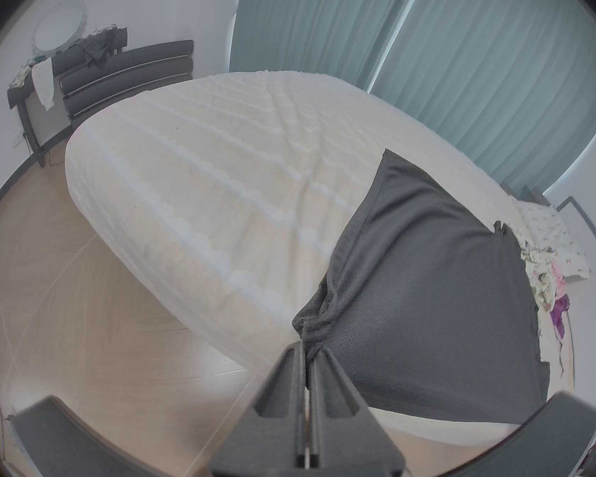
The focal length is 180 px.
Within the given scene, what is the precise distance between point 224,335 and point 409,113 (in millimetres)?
1806

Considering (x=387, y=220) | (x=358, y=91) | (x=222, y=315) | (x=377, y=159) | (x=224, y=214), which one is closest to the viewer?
(x=222, y=315)

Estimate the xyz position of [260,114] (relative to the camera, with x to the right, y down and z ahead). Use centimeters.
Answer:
(-7.8, -25.2, 33.5)

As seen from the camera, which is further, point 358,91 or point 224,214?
point 358,91

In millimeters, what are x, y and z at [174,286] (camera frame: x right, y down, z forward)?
(-129, 48, 168)

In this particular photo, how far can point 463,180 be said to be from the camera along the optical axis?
505mm

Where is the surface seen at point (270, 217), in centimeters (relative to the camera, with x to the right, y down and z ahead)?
(-2.8, -2.2, 19.0)

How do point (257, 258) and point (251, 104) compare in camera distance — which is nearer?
point (257, 258)

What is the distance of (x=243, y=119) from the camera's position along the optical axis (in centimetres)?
31.0

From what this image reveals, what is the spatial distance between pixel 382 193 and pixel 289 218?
145 mm

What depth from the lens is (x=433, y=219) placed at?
24.4cm

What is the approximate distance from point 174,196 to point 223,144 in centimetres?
11.8

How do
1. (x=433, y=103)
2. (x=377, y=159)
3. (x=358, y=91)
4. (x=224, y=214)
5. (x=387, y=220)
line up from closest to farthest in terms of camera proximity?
(x=224, y=214) → (x=387, y=220) → (x=377, y=159) → (x=358, y=91) → (x=433, y=103)

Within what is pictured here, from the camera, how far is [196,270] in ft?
0.50

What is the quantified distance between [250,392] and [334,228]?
49.9 cm

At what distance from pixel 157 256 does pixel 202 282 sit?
62mm

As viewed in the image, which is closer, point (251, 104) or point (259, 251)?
point (259, 251)

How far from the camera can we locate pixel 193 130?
0.26m

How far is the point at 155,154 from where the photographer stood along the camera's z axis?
0.684 feet

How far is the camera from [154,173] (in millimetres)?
190

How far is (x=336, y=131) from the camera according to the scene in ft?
1.22

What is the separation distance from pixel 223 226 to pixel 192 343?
461mm

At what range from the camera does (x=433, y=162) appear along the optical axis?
475mm
